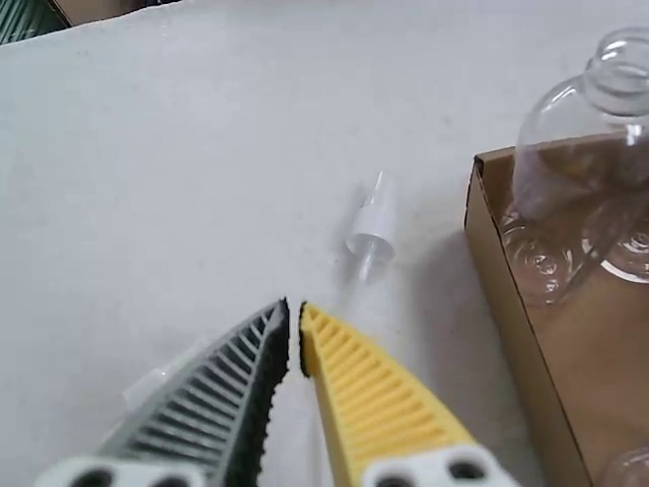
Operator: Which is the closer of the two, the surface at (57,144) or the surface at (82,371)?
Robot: surface at (82,371)
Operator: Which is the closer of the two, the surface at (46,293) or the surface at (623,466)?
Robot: surface at (623,466)
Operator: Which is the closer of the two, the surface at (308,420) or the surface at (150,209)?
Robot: surface at (308,420)
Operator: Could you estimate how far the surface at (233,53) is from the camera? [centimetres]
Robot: 32.9
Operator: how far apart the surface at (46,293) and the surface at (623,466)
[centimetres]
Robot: 27.2
